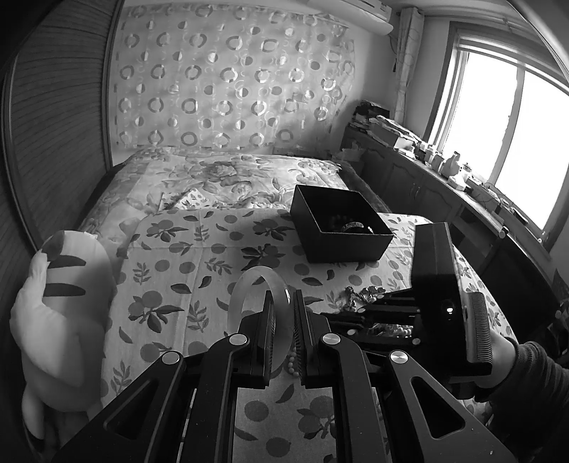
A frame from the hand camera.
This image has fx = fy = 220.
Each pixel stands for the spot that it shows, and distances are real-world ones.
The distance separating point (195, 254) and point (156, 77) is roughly 2.0 metres.
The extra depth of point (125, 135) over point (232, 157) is 0.2 metres.
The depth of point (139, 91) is 1.3 metres.
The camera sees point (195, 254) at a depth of 0.3 metres.
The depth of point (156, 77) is 1.2 metres.
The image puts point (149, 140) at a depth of 1.6 metres.
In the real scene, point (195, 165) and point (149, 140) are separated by 1.1 metres, point to point.
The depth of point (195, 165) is 1.1 metres.
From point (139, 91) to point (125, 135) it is 0.4 metres.
